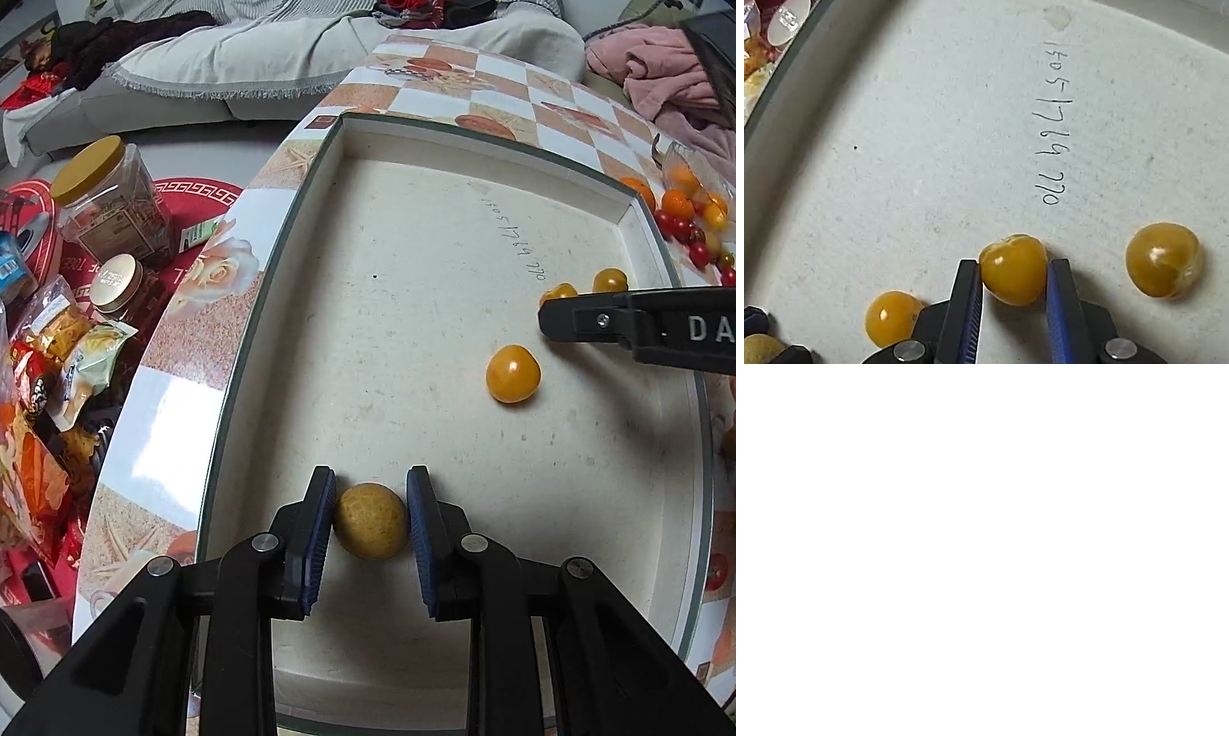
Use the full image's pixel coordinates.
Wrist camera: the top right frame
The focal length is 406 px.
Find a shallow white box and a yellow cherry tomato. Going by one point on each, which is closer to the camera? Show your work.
Shallow white box: pixel (954, 91), depth ≈ 16.0 cm
Yellow cherry tomato: pixel (1014, 268), depth ≈ 11.6 cm
Depths: 11.6 < 16.0
Answer: yellow cherry tomato
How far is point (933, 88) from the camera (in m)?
0.16
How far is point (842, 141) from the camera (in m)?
0.17
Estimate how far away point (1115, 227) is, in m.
0.13
